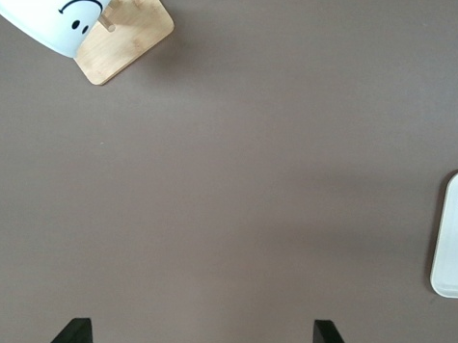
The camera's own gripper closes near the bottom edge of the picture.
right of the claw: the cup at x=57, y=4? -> no
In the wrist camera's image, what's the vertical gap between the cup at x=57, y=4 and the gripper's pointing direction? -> Estimate: 21.1 cm up.
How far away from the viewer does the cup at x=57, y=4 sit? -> Roughly 31.0 cm from the viewpoint.
